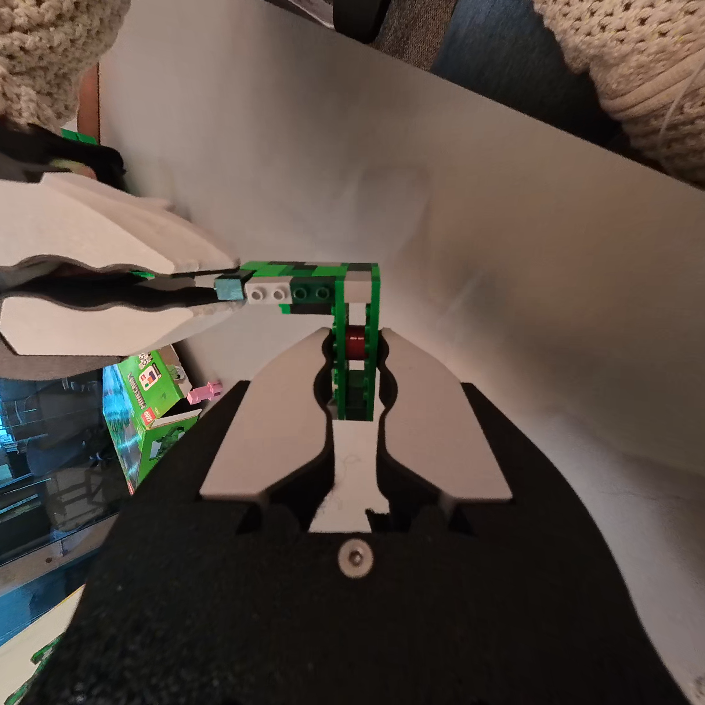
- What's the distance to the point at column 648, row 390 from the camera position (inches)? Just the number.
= 5.1
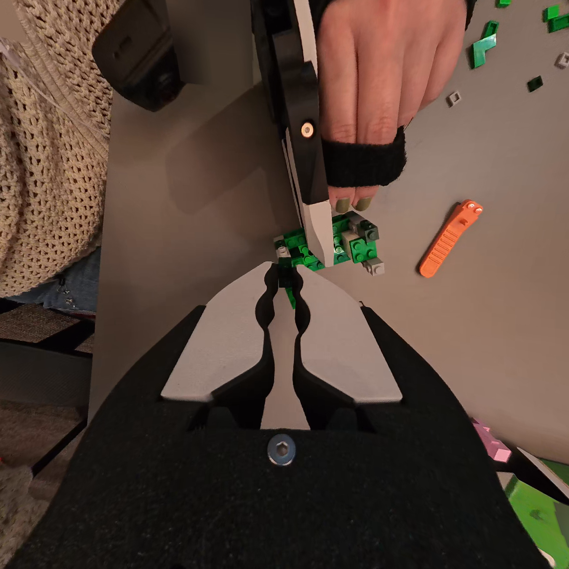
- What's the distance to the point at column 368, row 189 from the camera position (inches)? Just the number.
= 5.7
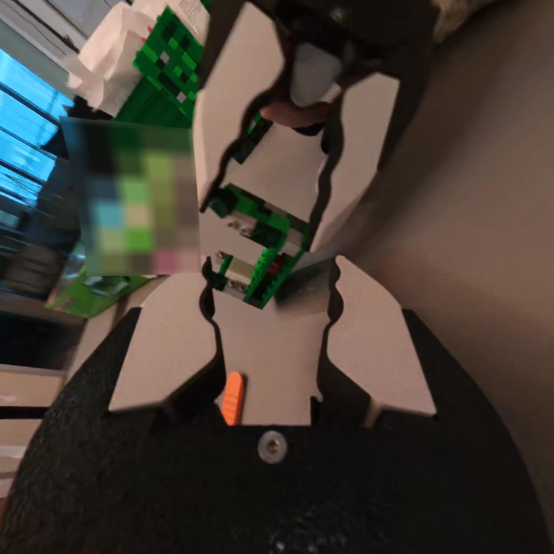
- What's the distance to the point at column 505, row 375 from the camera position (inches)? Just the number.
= 4.0
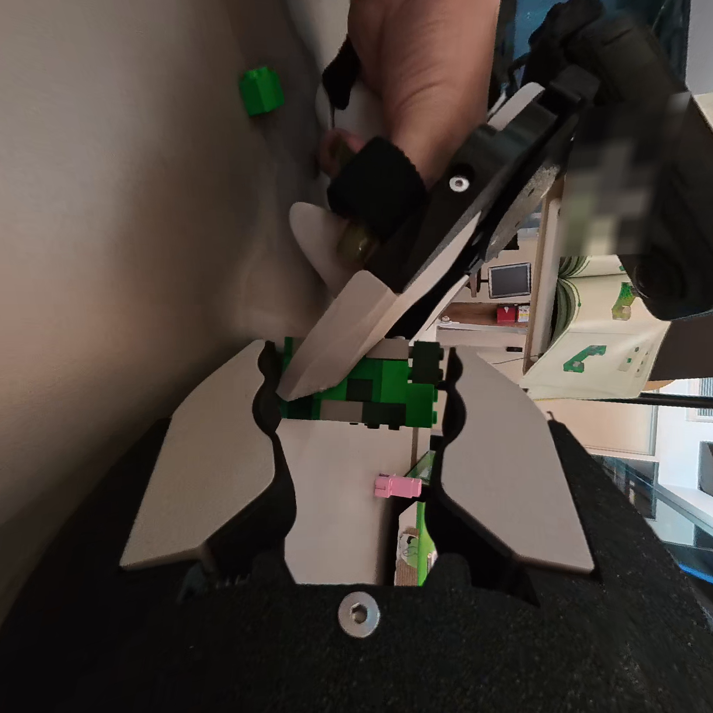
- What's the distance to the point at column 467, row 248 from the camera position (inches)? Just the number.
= 6.4
